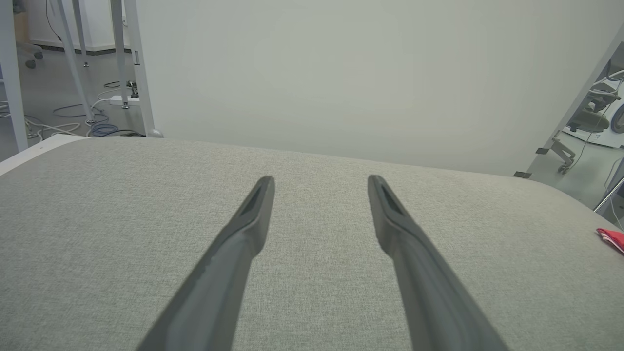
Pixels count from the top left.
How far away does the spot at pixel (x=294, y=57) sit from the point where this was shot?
Looking through the camera, the spot at pixel (x=294, y=57) is about 23.1 inches away.

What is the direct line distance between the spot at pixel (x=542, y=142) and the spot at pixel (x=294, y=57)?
The vector from the spot at pixel (x=542, y=142) to the spot at pixel (x=294, y=57) has a length of 31.1 inches.

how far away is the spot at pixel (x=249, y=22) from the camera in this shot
The spot at pixel (x=249, y=22) lies at roughly 21.5 inches from the camera.

